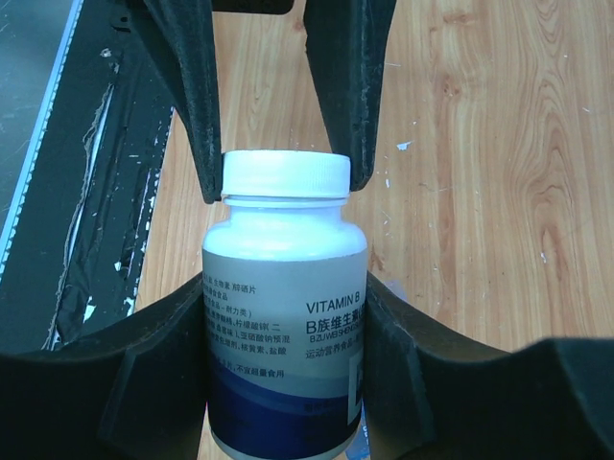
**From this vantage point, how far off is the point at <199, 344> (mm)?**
Close to 113 millimeters.

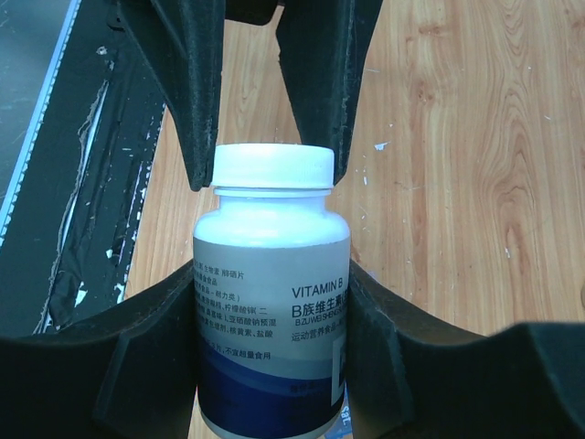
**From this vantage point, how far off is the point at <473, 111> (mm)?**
Close to 383 millimeters.

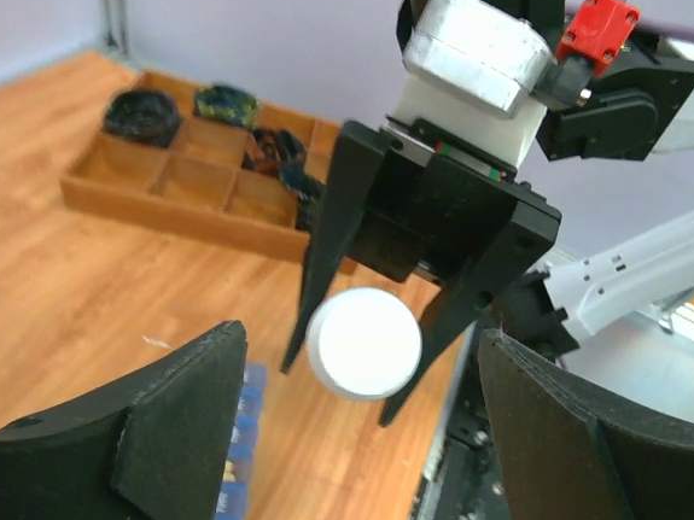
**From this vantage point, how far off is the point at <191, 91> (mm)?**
Close to 699 millimeters.

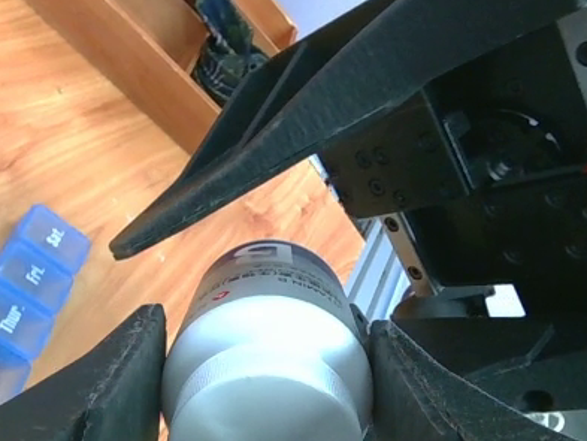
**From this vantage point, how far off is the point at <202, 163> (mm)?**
Close to 164 millimeters.

